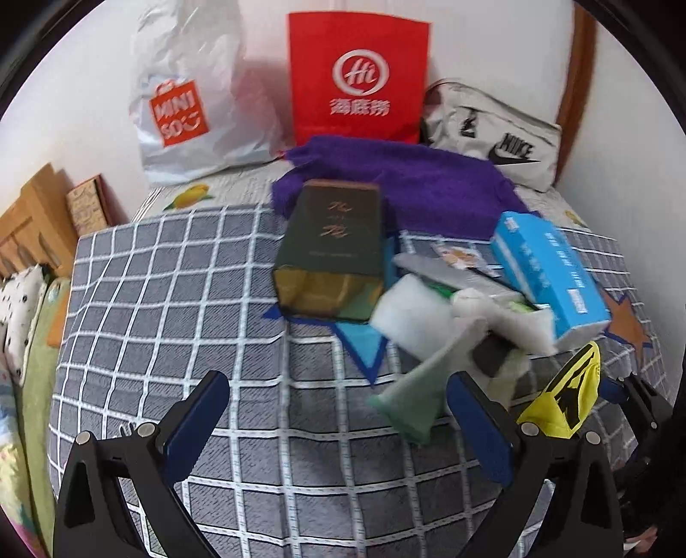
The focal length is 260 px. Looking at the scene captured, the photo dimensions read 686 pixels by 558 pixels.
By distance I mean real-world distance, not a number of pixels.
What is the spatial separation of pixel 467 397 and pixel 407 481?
102 millimetres

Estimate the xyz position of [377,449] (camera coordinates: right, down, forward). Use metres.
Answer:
(0.027, 0.102, 0.157)

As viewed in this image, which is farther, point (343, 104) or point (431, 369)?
point (343, 104)

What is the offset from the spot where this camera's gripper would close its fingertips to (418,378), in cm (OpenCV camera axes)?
(4.4, 0.9, 0.5)

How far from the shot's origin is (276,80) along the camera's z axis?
349 millimetres

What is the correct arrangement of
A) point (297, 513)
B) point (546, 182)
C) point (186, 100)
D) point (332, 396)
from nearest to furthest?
1. point (297, 513)
2. point (332, 396)
3. point (186, 100)
4. point (546, 182)

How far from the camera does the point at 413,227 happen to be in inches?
11.19

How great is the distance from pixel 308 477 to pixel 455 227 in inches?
11.29

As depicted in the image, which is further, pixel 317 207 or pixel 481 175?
pixel 481 175

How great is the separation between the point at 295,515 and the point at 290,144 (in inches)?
20.49

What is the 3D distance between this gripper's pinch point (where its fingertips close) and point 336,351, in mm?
72

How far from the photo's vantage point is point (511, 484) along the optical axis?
0.144 feet

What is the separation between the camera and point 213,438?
152 mm

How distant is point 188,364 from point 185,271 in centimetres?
10.7

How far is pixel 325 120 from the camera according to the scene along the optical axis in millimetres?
377

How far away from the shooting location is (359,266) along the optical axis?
0.17m

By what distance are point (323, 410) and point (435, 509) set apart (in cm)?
11.1

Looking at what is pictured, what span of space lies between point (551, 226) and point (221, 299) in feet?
1.24

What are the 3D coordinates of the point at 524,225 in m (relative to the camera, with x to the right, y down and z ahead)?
(0.204, -0.081, 0.229)

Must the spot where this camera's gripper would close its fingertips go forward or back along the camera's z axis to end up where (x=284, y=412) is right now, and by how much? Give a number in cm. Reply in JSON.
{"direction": "forward", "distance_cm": 2.9}

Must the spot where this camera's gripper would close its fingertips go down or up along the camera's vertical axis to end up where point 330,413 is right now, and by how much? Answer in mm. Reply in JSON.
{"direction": "down", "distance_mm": 45}

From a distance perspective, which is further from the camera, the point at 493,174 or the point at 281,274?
the point at 493,174

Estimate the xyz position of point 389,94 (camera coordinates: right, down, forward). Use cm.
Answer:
(8.5, -33.9, 33.5)

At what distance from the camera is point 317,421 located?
0.17m

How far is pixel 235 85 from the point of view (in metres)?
0.25

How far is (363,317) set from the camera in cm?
21.2

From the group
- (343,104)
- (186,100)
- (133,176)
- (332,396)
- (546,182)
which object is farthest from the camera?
(133,176)
